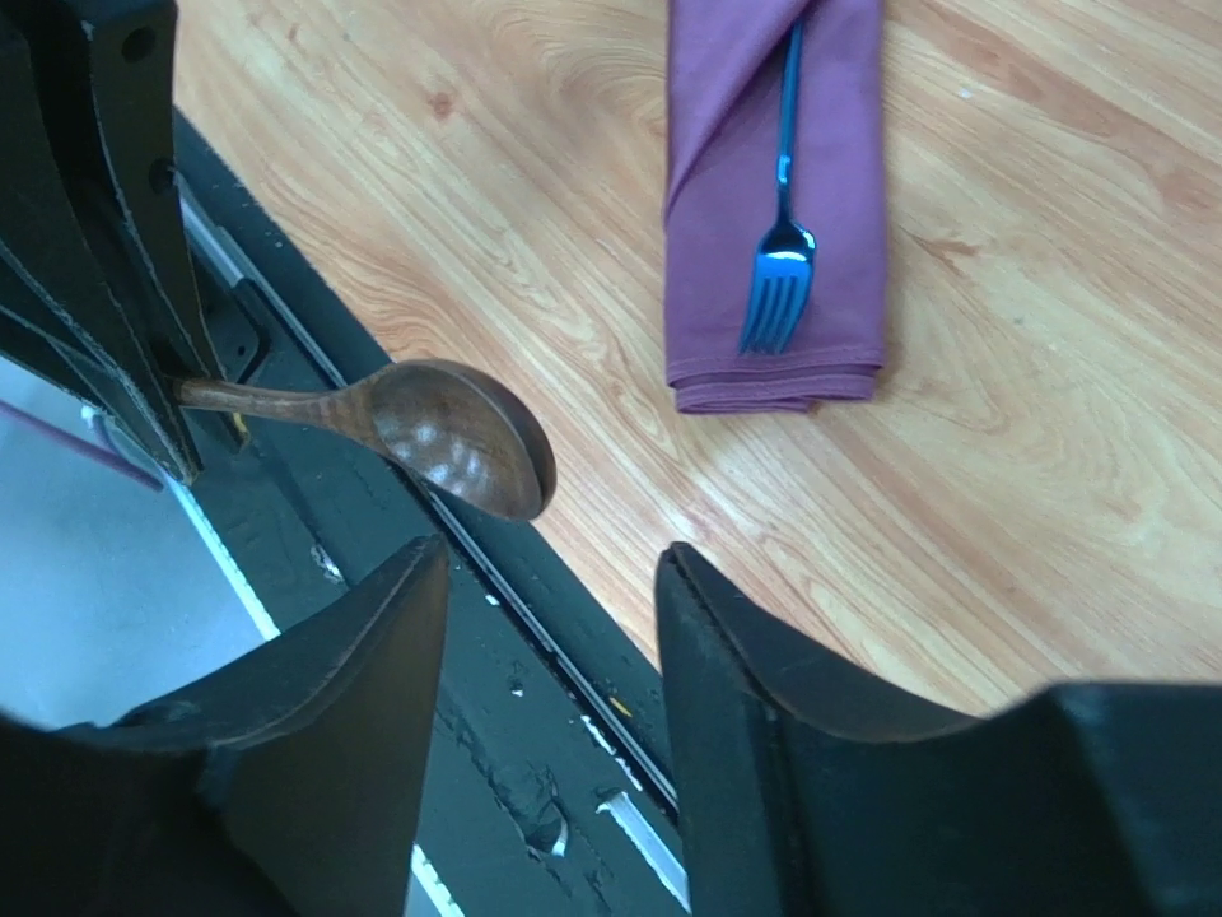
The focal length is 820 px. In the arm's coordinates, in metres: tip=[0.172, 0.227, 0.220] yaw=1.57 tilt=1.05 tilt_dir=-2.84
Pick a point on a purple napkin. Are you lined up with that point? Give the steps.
Purple napkin: at (835, 173)
Going straight down, the gripper lands at: (789, 541)
Offset right in the picture ≈ 0.027 m
Offset up in the picture ≈ 0.142 m
Picture right, in the arm's axes = (cos(yaw), sin(yaw)) = (cos(1.57), sin(1.57)) = (0.001, 1.000)
Picture up, in the arm's axes = (-sin(yaw), cos(yaw)) = (-1.000, 0.001)
Move = offset right × picture right + offset up × picture up = 0.027 × (0.001, 1.000) + 0.142 × (-1.000, 0.001) = (-0.142, 0.027) m
New position = tip + move = (0.172, 0.227) + (-0.142, 0.027) = (0.030, 0.254) m
Distance to move = √((-0.142)² + 0.027²) = 0.145 m
Lined up (within 0.02 m)? 0.145 ≥ 0.02, so no
